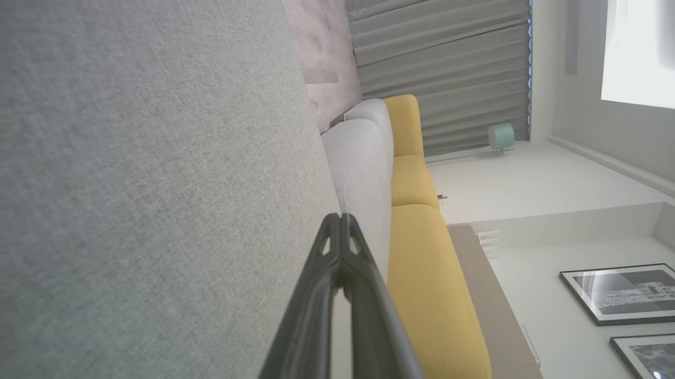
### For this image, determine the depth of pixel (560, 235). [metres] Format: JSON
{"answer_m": 1.795}

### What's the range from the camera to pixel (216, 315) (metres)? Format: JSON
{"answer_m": 0.144}

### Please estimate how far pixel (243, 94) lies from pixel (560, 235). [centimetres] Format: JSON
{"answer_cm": 233.5}

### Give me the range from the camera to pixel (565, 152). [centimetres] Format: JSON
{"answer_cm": 269.4}

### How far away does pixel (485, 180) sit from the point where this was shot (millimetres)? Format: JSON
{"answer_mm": 2503}

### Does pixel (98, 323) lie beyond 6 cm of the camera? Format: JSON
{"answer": true}

